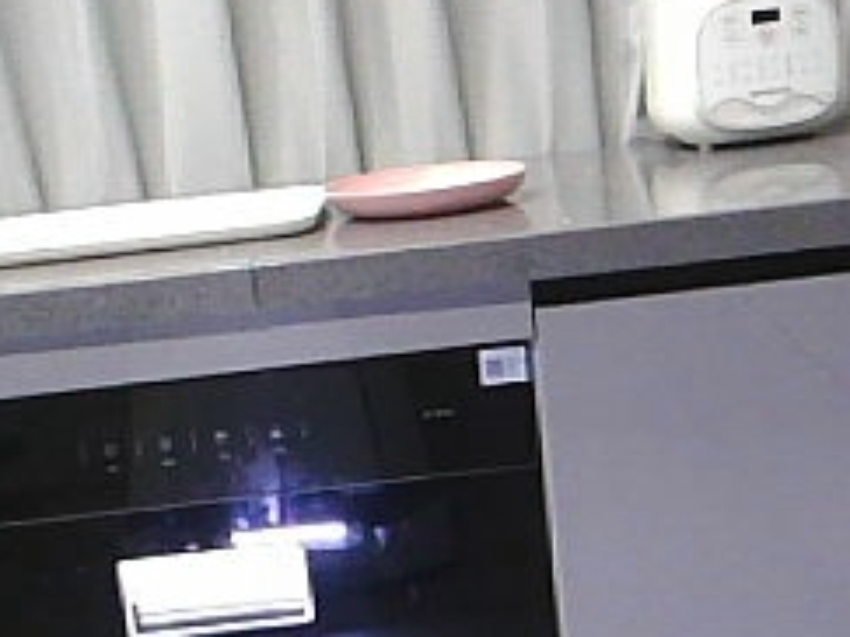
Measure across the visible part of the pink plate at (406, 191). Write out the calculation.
Actual size ≈ 17.8 cm
Opposite edges: (331, 198), (522, 181)
Size in the image = √((522 - 331)² + (198 - 181)²) = 192 px
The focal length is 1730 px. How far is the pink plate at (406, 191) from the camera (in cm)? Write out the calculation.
Depth = focal length × actual size / size in the image = 1730 × 17.8 / 192 = 160.4 cm
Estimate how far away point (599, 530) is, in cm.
151.1
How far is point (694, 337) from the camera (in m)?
1.46
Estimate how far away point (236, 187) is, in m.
2.04
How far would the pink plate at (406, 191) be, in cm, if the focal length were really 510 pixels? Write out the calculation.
Depth = focal length × actual size / size in the image = 510 × 17.8 / 192 = 47.3 cm
